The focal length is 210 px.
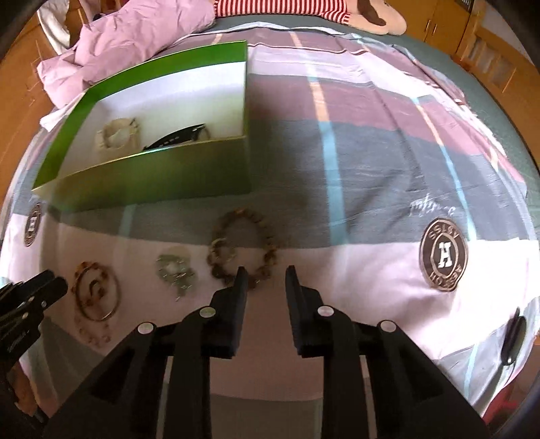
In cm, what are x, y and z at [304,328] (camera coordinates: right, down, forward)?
(1.4, 4.0, 6.8)

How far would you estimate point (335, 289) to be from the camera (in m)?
0.16

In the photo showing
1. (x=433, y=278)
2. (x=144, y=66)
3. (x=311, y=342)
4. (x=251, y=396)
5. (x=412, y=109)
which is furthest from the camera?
(x=412, y=109)

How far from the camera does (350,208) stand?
0.18 meters

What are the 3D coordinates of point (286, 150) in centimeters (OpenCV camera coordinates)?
(2.0, -7.3, 21.2)

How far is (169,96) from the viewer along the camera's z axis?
0.851 feet

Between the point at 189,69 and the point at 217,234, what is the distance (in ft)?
0.81

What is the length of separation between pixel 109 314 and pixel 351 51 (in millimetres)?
623

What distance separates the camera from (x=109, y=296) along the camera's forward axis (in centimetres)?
15.3

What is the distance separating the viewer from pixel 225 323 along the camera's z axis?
0.07 metres

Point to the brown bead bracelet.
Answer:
(243, 247)

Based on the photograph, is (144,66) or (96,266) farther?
(144,66)

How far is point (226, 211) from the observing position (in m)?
0.19

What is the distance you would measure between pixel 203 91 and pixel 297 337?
1.062ft

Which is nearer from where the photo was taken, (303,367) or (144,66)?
(303,367)

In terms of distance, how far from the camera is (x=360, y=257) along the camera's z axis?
0.17 m

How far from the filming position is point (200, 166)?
0.487 feet

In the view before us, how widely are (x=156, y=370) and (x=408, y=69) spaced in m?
0.65
